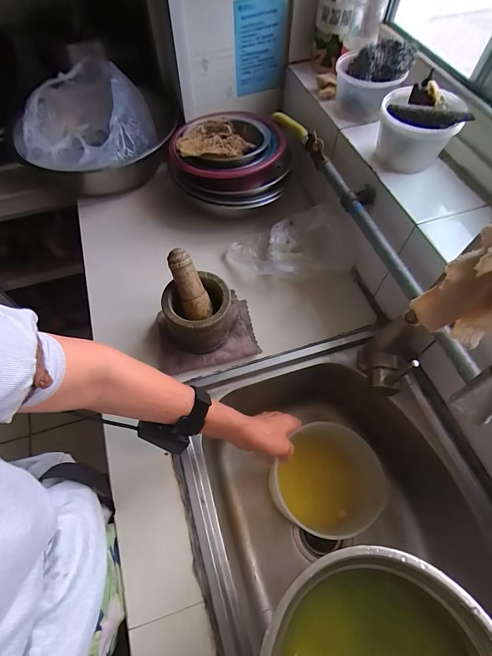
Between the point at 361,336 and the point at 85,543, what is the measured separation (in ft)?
1.66

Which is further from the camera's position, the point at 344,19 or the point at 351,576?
the point at 344,19

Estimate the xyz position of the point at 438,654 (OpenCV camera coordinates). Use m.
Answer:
(0.184, 0.315, 0.293)

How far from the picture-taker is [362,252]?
24.90 inches

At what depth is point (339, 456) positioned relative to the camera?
58.9 centimetres

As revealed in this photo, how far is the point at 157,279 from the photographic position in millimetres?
792

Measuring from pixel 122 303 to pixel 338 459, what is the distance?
590 mm

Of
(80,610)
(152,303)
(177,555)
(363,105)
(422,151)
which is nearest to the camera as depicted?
(80,610)

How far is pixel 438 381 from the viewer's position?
0.50 meters

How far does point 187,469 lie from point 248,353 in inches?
8.10

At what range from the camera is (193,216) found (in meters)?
0.79

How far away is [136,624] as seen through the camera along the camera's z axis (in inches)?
14.51

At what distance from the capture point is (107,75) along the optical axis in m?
0.74

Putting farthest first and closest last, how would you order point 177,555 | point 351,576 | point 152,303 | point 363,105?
point 152,303 → point 363,105 → point 177,555 → point 351,576

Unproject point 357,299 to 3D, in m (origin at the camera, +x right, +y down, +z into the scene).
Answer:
(0.226, -0.055, 0.672)

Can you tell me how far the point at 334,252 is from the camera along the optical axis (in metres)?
0.64

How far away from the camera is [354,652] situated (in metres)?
0.30

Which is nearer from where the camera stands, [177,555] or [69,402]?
[69,402]

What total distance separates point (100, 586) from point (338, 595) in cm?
24.7

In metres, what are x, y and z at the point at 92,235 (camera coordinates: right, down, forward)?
(-0.366, -0.215, 0.765)

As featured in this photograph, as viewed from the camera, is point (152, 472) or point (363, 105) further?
point (363, 105)

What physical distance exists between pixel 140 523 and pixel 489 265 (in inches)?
19.02

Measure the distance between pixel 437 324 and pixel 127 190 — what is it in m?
0.75
